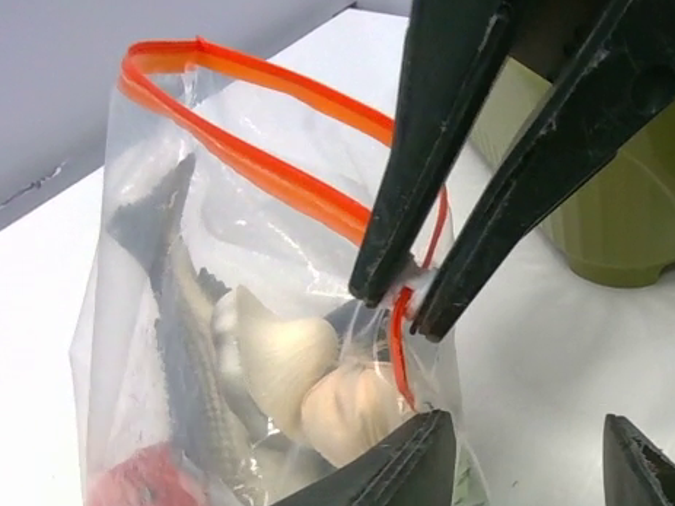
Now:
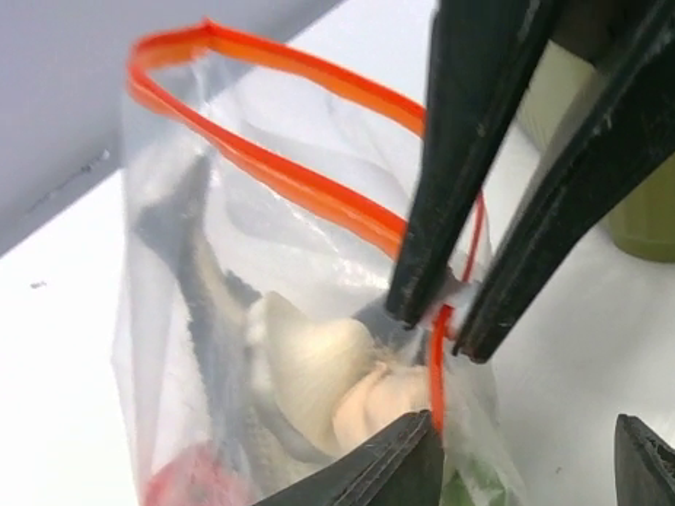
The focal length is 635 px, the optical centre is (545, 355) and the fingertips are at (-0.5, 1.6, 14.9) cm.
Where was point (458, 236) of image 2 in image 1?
[420, 226]
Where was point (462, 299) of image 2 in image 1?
[422, 282]
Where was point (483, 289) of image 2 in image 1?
[440, 271]
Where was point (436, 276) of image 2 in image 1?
[399, 258]
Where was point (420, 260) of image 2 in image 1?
[384, 242]
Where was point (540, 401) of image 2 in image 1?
[497, 418]
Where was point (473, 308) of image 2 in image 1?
[430, 289]
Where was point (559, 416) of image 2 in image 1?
[516, 432]
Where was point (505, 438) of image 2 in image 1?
[471, 447]
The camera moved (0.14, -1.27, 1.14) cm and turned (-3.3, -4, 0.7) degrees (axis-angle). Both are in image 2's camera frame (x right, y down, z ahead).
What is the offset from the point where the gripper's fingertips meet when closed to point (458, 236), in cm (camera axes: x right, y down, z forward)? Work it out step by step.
Same point in image 1: (420, 226)
Lens distortion: small
Without the rotation = (420, 226) rotated by (3.3, 4, -0.7) degrees = (462, 190)
Disparity in y = 190 - 236 = -46 px
Pixels from centre = 190 - 355 = -165 px
Depth = (focal length × move down - pixels from centre × move ahead) / disparity = (635 × (-1.27) - (-165) × 1.14) / (-46) = (-806.45 - (-188.1)) / (-46) = -618.35 / (-46) = 13.4 cm
Right of the camera = (x - centre x) × depth / focal length = (458 - 545) × 13.4 / 635 = -1.8 cm
Down from the camera = (y - centre y) × depth / focal length = (236 - 355) × 13.4 / 635 = -2.5 cm
From the fingertips = (right, down, depth) - fingertips = (-1.8, -2.5, 13.4) - (-0.5, 1.6, 14.9) = (-1.3, -4.1, -1.5) cm
Is that point where the fingertips would close? no
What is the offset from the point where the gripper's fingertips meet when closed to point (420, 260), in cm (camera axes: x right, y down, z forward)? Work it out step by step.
Same point in image 1: (384, 242)
Lens distortion: small
Without the rotation = (384, 242) rotated by (3.3, 4, -0.7) degrees = (427, 208)
Disparity in y = 208 - 260 = -52 px
Pixels from centre = 208 - 355 = -147 px
Depth = (focal length × move down - pixels from centre × move ahead) / disparity = (635 × (-1.27) - (-147) × 1.14) / (-52) = (-806.45 - (-167.58)) / (-52) = -638.87 / (-52) = 12.3 cm
Right of the camera = (x - centre x) × depth / focal length = (420 - 545) × 12.3 / 635 = -2.4 cm
Down from the camera = (y - centre y) × depth / focal length = (260 - 355) × 12.3 / 635 = -1.8 cm
From the fingertips = (right, down, depth) - fingertips = (-2.4, -1.8, 12.3) - (-0.5, 1.6, 14.9) = (-1.9, -3.4, -2.6) cm
Is that point where the fingertips would close? no
